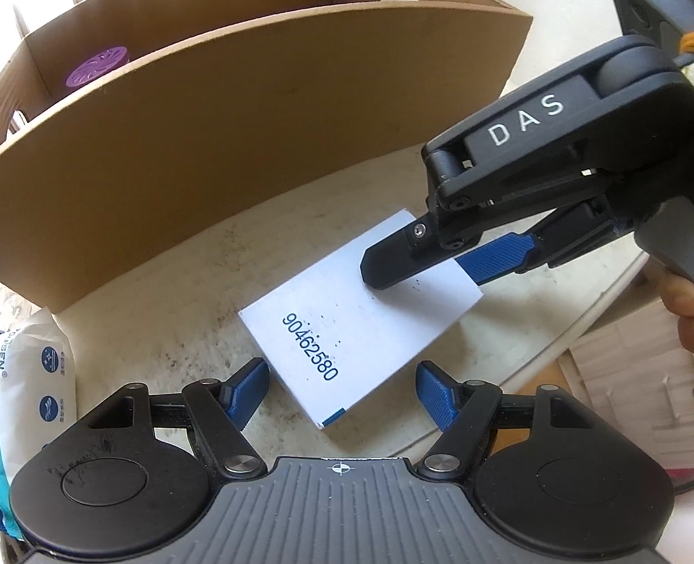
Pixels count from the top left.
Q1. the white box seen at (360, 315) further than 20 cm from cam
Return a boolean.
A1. false

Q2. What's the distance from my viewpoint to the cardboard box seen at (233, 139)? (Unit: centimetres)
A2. 13.8 cm

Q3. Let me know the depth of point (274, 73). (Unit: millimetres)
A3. 116 mm

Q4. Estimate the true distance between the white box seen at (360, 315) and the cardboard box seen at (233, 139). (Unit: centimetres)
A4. 9.6 cm

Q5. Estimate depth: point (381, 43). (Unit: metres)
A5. 0.125 m

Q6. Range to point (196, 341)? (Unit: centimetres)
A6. 15.7 cm

